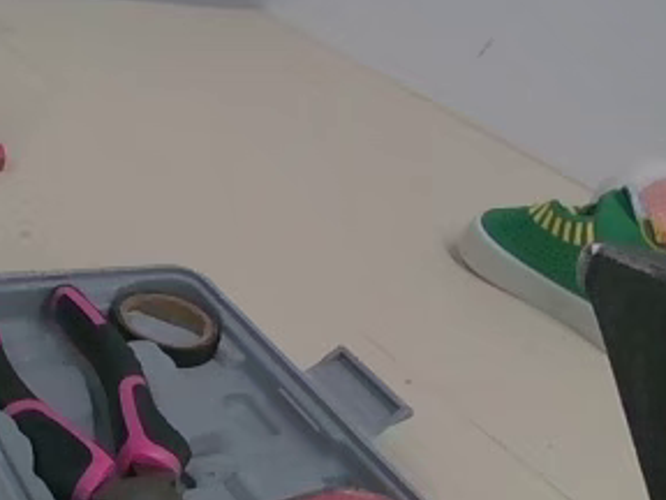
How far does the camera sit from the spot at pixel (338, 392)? 330 millimeters
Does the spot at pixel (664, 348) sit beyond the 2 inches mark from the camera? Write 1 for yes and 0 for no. 1
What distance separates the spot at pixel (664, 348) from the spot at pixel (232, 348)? 273 millimeters
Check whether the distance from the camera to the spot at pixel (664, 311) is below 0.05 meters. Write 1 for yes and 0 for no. 0
